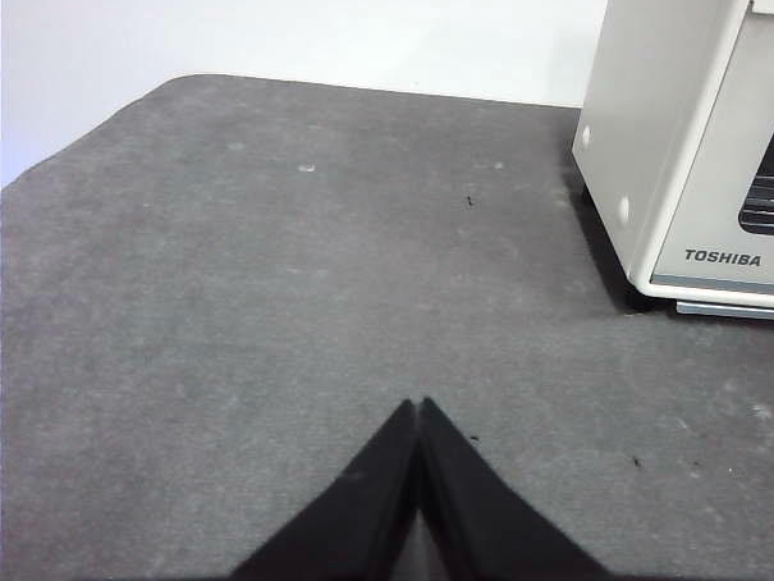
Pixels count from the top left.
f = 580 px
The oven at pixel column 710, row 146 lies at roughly 28.2 cm from the camera.
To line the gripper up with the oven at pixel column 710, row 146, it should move 14.0 cm to the right and 3.0 cm up.
